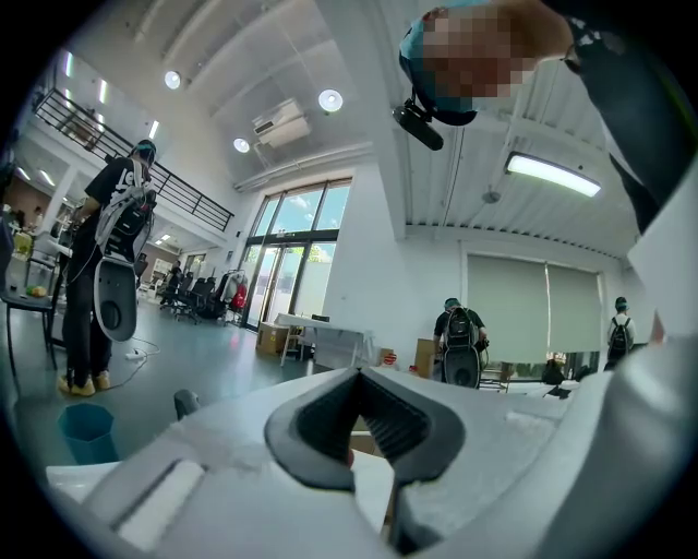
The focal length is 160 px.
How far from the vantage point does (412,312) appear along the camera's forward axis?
2444mm

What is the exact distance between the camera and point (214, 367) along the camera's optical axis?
53.72 inches

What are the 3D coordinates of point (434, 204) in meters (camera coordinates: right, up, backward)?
(1.171, 1.135, -2.089)

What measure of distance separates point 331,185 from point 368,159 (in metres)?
1.22

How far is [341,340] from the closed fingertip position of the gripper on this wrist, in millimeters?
2198

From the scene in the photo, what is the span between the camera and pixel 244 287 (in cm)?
382.8

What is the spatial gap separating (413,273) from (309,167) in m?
4.15

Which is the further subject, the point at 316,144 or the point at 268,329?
the point at 316,144

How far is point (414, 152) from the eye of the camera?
139.4cm

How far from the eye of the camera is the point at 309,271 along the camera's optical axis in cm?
360.6

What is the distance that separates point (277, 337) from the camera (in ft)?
8.09

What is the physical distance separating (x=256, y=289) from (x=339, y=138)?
15.202 feet

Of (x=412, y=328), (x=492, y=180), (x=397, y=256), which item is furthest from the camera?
(x=397, y=256)

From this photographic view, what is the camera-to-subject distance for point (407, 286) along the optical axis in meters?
2.57

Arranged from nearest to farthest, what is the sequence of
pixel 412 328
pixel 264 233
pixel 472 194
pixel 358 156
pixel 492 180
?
pixel 492 180 < pixel 472 194 < pixel 412 328 < pixel 358 156 < pixel 264 233

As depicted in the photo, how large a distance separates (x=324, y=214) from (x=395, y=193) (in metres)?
2.56

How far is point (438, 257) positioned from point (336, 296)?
187.8 centimetres

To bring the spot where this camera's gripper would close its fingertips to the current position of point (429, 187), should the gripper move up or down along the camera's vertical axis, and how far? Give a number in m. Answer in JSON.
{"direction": "up", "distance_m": 1.286}

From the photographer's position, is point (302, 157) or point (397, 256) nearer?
point (397, 256)

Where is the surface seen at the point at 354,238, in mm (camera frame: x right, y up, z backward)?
(32, 858, -3069)

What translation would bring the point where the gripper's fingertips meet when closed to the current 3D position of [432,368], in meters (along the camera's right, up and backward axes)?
(0.930, -0.958, -1.597)

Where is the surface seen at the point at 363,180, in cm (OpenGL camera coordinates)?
(23.8, 235.3, -338.7)

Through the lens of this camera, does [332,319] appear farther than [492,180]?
Yes

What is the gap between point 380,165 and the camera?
1.42m

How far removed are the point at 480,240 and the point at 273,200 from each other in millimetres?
5897

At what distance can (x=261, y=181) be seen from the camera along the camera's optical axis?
459.4 cm

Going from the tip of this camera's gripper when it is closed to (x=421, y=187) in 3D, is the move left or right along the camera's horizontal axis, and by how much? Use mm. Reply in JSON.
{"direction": "right", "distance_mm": 872}
